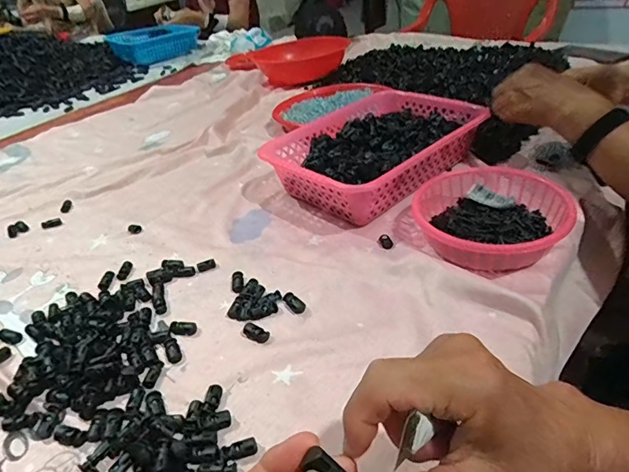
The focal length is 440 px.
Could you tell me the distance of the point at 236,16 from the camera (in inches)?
65.15

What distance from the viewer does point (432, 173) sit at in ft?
2.019

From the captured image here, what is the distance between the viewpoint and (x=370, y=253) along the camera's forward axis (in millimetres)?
511

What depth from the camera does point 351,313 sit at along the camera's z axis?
17.69 inches

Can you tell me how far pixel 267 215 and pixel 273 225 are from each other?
3.0 centimetres

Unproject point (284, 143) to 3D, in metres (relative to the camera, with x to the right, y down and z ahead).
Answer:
(-0.045, -0.139, 0.662)

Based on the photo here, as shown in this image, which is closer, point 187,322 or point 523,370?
point 523,370

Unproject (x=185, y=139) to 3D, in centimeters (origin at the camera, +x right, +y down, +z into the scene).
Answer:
(-24.6, -18.3, 84.1)

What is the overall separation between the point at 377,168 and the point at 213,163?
33.0 cm

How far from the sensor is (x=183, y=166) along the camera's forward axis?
780 millimetres

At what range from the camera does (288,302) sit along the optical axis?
46.7cm

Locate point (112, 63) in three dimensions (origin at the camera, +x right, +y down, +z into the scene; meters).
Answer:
(-0.630, -0.538, 1.383)

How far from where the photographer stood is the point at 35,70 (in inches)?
49.66

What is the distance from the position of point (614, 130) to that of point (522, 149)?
0.611 feet

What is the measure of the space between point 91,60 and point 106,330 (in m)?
1.208

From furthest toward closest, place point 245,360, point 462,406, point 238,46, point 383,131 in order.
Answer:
point 238,46 → point 383,131 → point 245,360 → point 462,406

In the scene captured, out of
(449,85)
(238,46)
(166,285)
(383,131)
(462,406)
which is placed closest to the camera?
(462,406)

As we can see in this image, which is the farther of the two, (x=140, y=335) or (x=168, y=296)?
(x=168, y=296)

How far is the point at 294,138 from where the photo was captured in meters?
0.670

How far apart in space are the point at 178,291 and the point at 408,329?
10.47 inches

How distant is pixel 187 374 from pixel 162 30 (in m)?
1.512

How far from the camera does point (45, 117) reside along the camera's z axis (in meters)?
1.113

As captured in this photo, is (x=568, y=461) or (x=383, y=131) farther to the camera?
(x=383, y=131)
